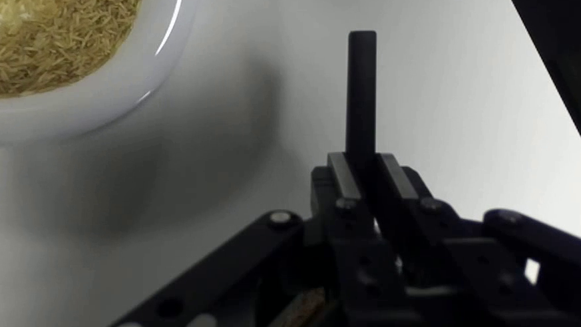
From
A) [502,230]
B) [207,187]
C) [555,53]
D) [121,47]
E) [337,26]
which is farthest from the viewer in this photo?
[555,53]

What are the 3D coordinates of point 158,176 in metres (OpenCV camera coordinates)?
(-0.072, 0.007, 0.247)

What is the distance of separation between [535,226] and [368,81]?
7.3cm

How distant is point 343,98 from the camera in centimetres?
27.1

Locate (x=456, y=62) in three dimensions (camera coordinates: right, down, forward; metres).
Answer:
(0.105, -0.064, 0.288)

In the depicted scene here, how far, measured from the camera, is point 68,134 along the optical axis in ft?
0.688

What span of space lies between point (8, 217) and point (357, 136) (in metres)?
0.185

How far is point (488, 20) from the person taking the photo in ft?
0.972

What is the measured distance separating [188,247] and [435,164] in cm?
15.2

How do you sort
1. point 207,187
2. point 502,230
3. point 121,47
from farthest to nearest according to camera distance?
point 207,187
point 121,47
point 502,230

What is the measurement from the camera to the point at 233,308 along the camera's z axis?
0.099 metres

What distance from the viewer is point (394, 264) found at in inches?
3.78

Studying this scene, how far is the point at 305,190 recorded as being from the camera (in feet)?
0.856

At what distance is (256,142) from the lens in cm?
25.9

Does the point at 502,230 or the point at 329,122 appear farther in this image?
the point at 329,122

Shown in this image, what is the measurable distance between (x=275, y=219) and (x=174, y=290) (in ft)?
0.114

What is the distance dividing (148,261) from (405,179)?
0.508ft

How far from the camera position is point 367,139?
0.167 metres

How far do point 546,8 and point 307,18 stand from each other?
1.094 ft

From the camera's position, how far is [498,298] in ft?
0.286

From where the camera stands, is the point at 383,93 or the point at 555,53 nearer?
the point at 383,93

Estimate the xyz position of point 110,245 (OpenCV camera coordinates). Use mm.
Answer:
(-94, 43, 239)

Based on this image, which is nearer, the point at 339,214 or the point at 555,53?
the point at 339,214
